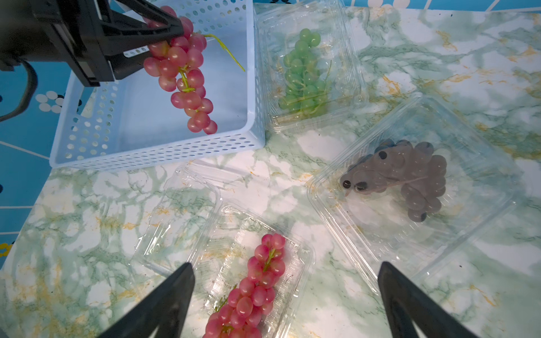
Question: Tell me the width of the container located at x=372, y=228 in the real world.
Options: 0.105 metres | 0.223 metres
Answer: 0.223 metres

